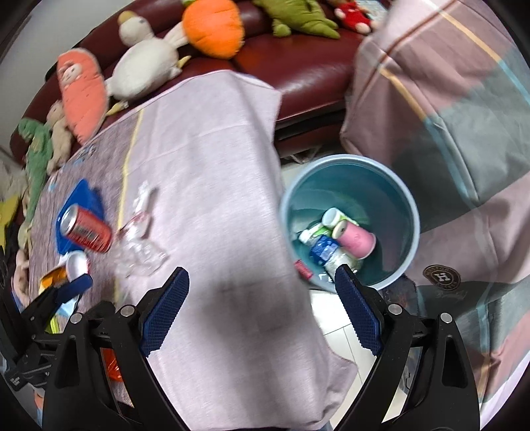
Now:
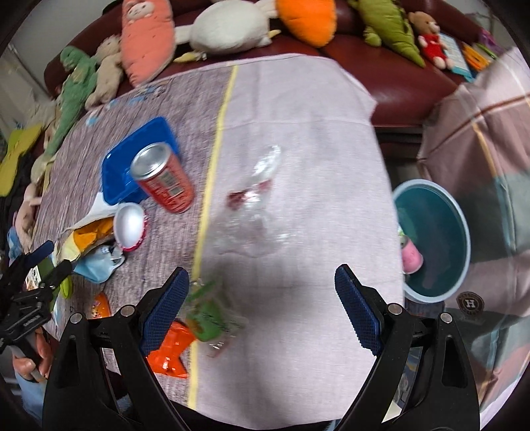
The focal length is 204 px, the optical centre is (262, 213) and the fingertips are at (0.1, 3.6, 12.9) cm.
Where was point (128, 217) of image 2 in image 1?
[76, 262]
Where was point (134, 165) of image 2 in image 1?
[62, 225]
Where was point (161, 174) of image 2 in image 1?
[74, 228]
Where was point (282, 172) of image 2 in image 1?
[161, 200]
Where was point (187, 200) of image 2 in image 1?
[104, 241]
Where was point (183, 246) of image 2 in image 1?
[109, 277]
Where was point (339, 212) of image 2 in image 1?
[205, 223]
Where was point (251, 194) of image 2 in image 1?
[128, 228]
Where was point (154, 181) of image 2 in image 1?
[73, 234]
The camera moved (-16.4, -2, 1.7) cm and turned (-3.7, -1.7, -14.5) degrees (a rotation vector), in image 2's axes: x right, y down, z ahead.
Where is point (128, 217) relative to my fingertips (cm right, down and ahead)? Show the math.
In image 1: (76, 262)
Lens distortion: too large to triangulate
Estimated depth ≈ 26.0 cm
Right of the camera ≈ -20.3 cm
Down from the camera ≈ 0.6 cm
Offset = (right, down, depth) - fingertips = (-20.3, 0.6, 26.0) - (0.1, 3.6, 12.9) = (-20.4, -3.0, 13.1) cm
Between the fingers? no
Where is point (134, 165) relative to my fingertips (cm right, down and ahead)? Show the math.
In image 1: (62, 225)
Lens distortion: too large to triangulate
Estimated depth ≈ 20.1 cm
Right of the camera ≈ -14.9 cm
Down from the camera ≈ -5.6 cm
Offset = (right, down, depth) - fingertips = (-14.9, -5.6, 20.1) - (0.1, 3.6, 12.9) = (-15.0, -9.2, 7.2) cm
Between the fingers? no
